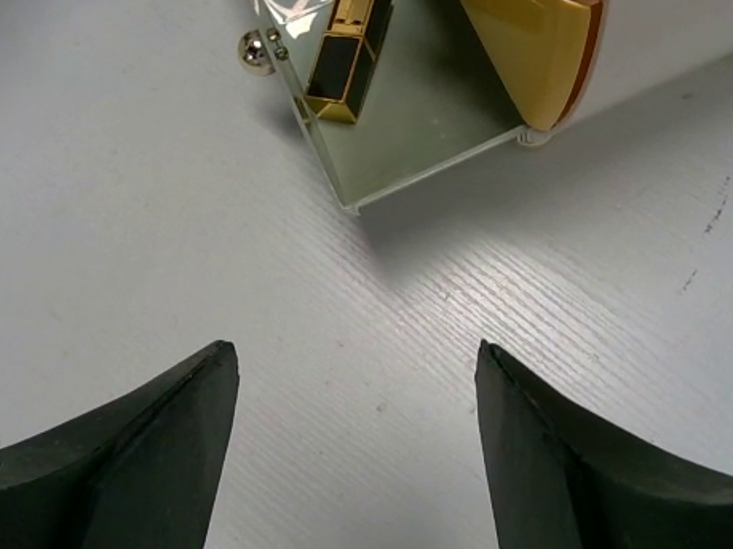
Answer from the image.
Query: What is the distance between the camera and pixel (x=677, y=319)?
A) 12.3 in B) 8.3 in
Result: A) 12.3 in
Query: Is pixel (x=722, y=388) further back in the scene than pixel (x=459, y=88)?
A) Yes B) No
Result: B) No
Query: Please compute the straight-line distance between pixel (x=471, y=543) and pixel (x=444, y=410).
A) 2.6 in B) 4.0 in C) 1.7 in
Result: A) 2.6 in
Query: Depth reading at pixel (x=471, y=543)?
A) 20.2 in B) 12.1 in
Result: B) 12.1 in
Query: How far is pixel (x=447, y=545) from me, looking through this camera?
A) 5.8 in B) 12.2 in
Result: B) 12.2 in
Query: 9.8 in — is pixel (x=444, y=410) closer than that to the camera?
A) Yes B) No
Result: B) No
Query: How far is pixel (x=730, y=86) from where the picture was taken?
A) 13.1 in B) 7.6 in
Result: A) 13.1 in
